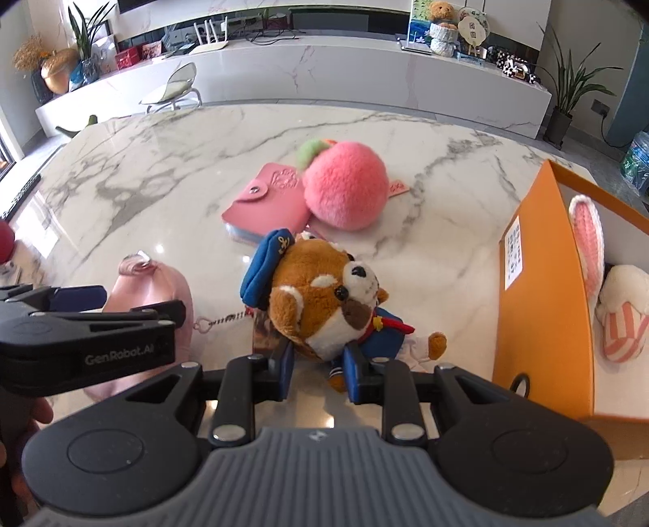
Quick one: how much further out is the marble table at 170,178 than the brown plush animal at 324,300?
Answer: The marble table at 170,178 is 231 mm farther back.
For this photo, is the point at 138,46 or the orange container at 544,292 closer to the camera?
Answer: The orange container at 544,292 is the nearer one.
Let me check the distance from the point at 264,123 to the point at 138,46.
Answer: I get 1760 mm.
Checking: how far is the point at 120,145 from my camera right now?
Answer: About 424 mm.
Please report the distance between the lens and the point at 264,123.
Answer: Around 421 mm.
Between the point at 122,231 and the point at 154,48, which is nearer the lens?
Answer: Closer: the point at 122,231
